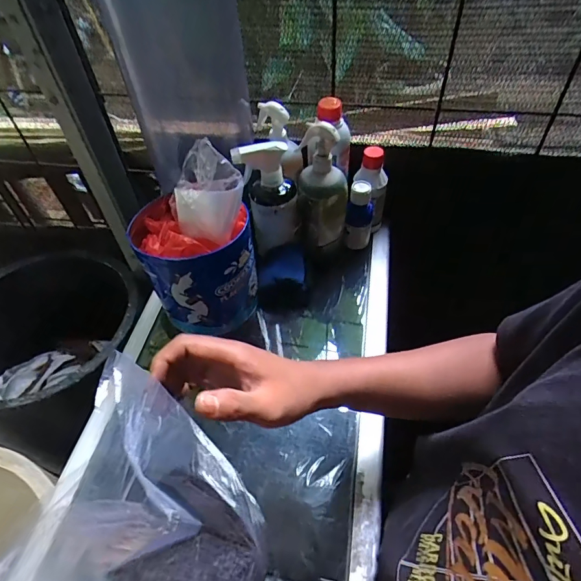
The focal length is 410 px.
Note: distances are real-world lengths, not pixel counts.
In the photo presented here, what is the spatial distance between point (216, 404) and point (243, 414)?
0.023 metres

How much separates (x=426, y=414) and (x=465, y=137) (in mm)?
451

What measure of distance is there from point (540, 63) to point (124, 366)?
0.619 metres

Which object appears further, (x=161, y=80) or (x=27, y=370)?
(x=27, y=370)

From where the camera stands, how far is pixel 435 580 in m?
0.285

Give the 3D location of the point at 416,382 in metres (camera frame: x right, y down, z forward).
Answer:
(0.119, 0.087, 0.387)

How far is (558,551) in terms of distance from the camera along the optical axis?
0.667 ft

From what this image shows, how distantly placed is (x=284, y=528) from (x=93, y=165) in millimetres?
662

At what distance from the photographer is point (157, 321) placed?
24.07 inches

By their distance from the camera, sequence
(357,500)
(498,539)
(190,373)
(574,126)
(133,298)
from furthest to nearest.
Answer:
(133,298)
(574,126)
(357,500)
(190,373)
(498,539)

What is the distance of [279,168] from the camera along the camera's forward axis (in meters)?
0.585

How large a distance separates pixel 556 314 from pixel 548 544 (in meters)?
0.184

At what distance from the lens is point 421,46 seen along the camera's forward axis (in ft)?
1.775

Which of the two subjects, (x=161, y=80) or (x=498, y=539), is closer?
(x=498, y=539)

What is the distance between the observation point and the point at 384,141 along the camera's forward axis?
2.083 ft

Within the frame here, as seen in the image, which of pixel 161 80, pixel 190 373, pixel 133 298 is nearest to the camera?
pixel 190 373

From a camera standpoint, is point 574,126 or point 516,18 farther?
point 574,126

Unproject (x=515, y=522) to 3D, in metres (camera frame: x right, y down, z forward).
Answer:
(0.128, 0.133, 0.235)

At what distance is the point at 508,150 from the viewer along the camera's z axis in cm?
61.0

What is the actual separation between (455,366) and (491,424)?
0.123 metres

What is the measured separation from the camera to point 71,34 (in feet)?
2.034

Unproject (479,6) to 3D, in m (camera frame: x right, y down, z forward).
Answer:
(0.230, -0.345, 0.506)

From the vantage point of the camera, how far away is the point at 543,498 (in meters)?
0.222
